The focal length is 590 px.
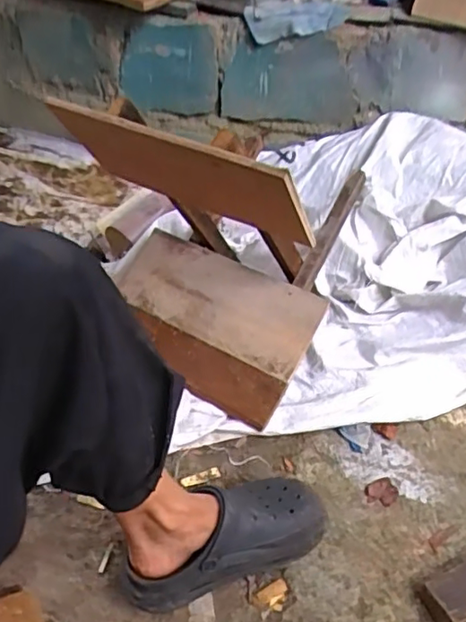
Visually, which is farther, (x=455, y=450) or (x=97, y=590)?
(x=455, y=450)

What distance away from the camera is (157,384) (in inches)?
24.34

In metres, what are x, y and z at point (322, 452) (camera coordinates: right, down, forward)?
(0.138, 0.218, 0.908)

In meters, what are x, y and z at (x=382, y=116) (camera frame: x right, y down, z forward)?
(0.321, -0.418, 1.281)

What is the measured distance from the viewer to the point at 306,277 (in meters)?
0.999

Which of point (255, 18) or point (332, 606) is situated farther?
point (255, 18)

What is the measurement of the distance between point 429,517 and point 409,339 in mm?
300

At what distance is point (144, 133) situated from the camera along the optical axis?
27.72 inches

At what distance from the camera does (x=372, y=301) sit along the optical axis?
42.43 inches

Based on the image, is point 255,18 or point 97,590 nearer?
point 97,590

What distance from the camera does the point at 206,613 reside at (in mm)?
738

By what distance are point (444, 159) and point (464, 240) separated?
0.183m

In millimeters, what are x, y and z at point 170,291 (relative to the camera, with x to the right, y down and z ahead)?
(-109, -34, 1037)

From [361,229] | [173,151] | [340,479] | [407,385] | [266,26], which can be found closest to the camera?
[173,151]

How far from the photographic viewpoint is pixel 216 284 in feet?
3.253

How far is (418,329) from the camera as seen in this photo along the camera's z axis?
3.365 ft

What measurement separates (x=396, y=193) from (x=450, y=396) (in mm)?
418

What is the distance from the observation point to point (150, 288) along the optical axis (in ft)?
3.466

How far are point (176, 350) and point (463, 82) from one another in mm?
858

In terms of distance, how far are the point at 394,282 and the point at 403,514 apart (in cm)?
42.8

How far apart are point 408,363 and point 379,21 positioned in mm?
757

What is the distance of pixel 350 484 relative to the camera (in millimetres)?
873

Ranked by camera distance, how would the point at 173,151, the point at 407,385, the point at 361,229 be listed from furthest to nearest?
the point at 361,229, the point at 407,385, the point at 173,151
